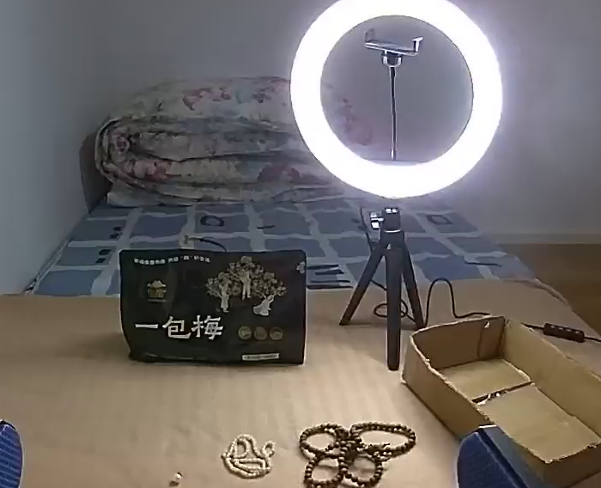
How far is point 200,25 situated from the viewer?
66.34 inches

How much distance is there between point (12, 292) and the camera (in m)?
0.839

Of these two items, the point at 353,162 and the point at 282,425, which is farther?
the point at 353,162

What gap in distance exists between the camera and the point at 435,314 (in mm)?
811

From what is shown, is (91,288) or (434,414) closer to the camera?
(434,414)

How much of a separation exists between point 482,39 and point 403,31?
0.099 m

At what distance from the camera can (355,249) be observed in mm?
1126

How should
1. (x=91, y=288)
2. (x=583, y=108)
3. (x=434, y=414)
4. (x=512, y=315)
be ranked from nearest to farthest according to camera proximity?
(x=434, y=414), (x=512, y=315), (x=91, y=288), (x=583, y=108)

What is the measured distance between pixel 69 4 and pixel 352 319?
1044mm

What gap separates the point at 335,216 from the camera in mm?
1347

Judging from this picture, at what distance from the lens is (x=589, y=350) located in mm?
711

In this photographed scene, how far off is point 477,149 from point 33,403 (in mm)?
620

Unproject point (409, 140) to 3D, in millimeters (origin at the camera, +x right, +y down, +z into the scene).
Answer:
(137, -129, 646)

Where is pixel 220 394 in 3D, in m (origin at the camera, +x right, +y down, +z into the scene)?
(-0.092, 0.176, 0.597)

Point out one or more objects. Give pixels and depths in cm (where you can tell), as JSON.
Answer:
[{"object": "black bag", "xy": [214, 309], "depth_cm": 65.0}, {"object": "lit ring light", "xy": [395, 95]}]

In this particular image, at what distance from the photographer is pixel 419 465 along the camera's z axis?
49.2 centimetres

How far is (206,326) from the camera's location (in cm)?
65.1

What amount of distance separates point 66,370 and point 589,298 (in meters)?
1.696
